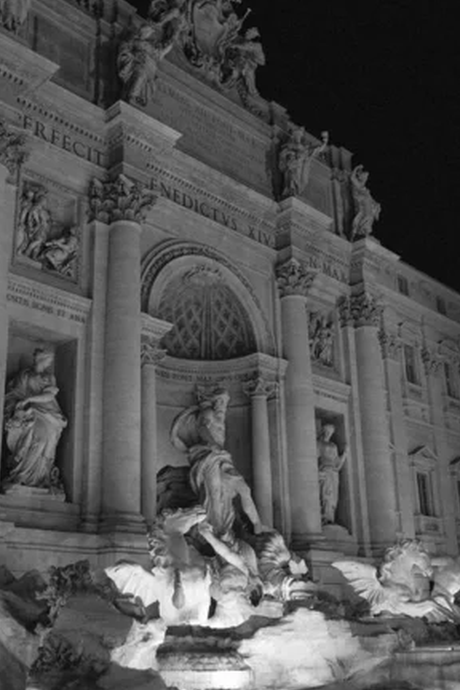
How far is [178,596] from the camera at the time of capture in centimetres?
1269

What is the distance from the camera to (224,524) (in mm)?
17807

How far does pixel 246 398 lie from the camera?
68.6 ft

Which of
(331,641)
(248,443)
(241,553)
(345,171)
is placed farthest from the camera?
(345,171)

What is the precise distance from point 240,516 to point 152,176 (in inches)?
313

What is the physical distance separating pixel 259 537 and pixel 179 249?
6866 mm

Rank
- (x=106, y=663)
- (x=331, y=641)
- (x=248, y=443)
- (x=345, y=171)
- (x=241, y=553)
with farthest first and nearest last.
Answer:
(x=345, y=171) > (x=248, y=443) > (x=241, y=553) > (x=331, y=641) > (x=106, y=663)

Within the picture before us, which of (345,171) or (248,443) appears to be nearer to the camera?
(248,443)

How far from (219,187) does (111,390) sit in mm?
6986

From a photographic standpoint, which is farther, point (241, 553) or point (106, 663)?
point (241, 553)

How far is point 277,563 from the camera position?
17014 mm

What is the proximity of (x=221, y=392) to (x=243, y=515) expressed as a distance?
113 inches

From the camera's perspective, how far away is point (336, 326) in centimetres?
2398

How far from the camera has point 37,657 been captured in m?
9.83

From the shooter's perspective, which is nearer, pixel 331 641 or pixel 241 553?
pixel 331 641

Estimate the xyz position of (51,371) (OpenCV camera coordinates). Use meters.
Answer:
(-3.52, 0.52, 16.34)

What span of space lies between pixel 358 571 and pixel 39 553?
267 inches

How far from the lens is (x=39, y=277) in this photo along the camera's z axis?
16501mm

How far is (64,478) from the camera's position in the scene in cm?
1572

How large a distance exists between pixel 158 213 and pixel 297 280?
175 inches

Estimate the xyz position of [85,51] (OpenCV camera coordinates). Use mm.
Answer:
(-3263, -6606, 18922)

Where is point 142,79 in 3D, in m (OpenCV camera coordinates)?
(-1.94, -5.92, 18.70)

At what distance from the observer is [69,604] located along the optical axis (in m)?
10.3
